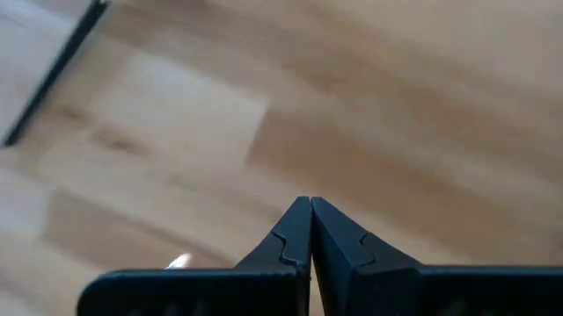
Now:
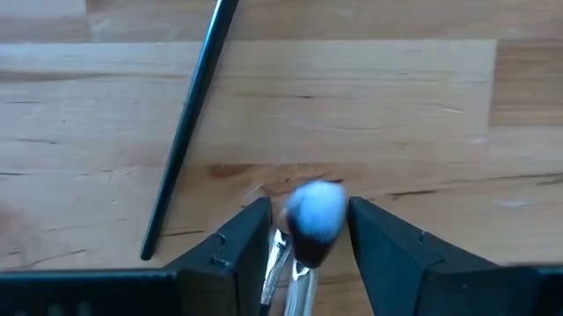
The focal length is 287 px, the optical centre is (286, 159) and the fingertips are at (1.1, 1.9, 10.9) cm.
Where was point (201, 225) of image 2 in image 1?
[48, 141]
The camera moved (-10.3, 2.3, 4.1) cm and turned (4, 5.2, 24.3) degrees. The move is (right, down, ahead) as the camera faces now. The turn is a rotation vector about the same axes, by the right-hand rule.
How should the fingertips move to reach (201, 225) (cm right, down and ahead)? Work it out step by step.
Match in image 1: (48, 141)
Lens distortion: small
With the camera's turn undone = (48, 141) rotated by (-4, -5.2, -24.3) degrees = (18, 275)
Shift in x = 18 − 201 = -183 px
Pixels from centre = 18 − 286 = -268 px
Depth = (focal length × move right − pixels from centre × move ahead) ÷ shift = (287 × (-10.3) − (-268) × 4.1) ÷ (-183) = (-2956.1 − (-1098.8)) ÷ (-183) = -1857.3 ÷ (-183) = 10.1 cm
Right of the camera = (x − centre x) × depth ÷ focal length = (201 − 286) × 10.1 ÷ 287 = -3.0 cm
Down from the camera = (y − centre y) × depth ÷ focal length = (225 − 159) × 10.1 ÷ 287 = 2.3 cm
From the fingertips = (right, down, depth) − fingertips = (-3.0, 2.3, 10.1) − (1.1, 1.9, 10.9) = (-4.1, 0.4, -0.8) cm
If I closed now, would that point be between the fingertips? maybe
